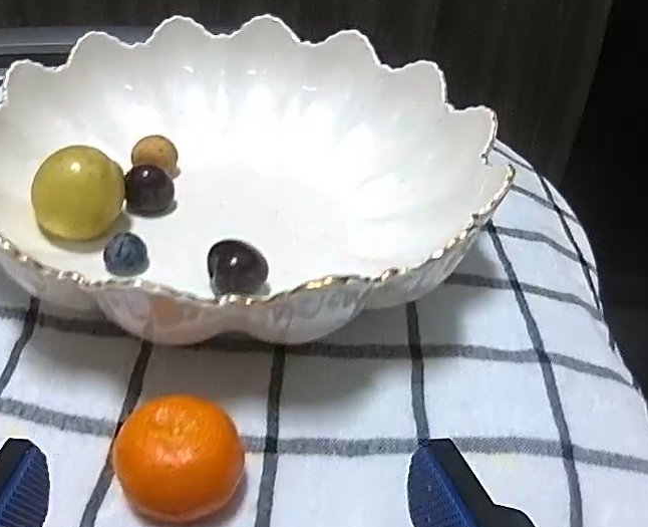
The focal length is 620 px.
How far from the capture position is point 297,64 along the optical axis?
0.408 metres

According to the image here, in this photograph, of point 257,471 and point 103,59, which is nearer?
point 257,471

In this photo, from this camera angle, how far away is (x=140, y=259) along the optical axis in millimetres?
285

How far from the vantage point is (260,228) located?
0.331m

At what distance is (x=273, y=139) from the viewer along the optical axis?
1.319 feet

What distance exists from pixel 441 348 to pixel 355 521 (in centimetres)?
9.9

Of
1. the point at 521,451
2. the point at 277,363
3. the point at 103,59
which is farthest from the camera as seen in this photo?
the point at 103,59

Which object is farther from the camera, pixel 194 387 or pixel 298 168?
pixel 298 168

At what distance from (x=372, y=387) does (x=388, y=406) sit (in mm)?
12

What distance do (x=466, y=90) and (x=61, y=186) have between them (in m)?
0.648

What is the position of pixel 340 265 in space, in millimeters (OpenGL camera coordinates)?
(8, -1, -310)

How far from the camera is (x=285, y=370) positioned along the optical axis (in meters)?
0.263

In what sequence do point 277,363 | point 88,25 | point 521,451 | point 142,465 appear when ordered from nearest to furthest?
point 142,465 → point 521,451 → point 277,363 → point 88,25

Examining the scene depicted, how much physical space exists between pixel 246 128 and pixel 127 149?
80 millimetres

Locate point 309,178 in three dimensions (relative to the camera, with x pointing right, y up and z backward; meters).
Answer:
(-0.008, 0.052, -0.380)

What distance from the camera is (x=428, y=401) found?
25.6cm

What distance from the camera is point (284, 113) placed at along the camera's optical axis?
1.338 feet

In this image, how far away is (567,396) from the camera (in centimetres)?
26.0

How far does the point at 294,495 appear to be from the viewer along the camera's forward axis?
215mm

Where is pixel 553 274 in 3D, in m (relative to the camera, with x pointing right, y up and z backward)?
(0.130, -0.006, -0.334)

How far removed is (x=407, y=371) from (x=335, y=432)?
0.048 m

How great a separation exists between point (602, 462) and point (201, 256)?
0.700 ft

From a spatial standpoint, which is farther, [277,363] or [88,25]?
[88,25]
